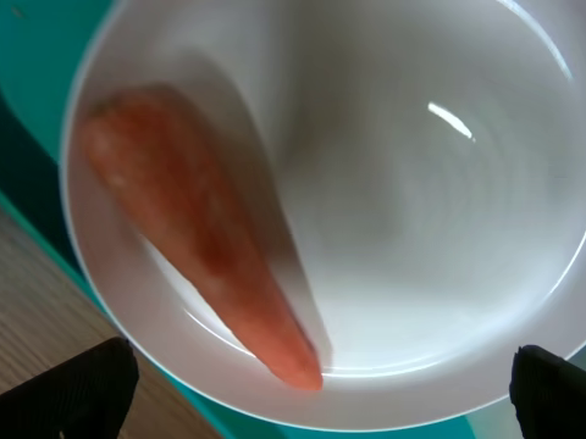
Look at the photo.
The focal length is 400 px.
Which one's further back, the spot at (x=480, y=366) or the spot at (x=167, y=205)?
spot at (x=480, y=366)
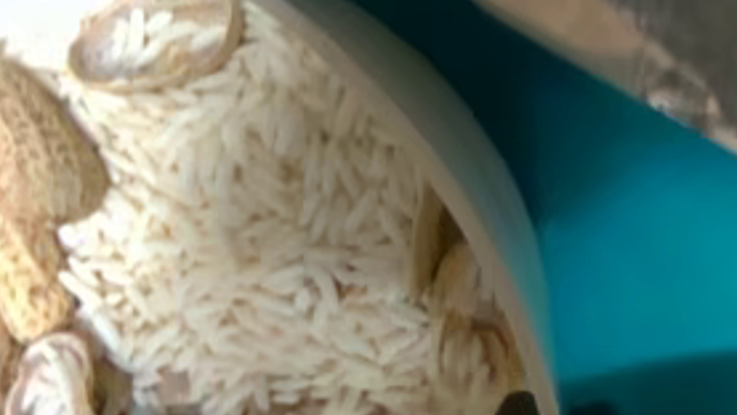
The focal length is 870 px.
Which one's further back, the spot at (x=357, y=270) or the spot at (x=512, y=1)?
spot at (x=357, y=270)
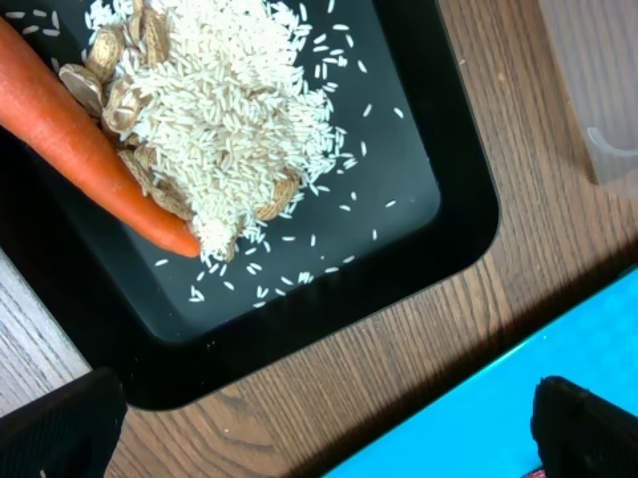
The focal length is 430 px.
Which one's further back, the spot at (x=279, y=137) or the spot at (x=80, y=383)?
spot at (x=279, y=137)
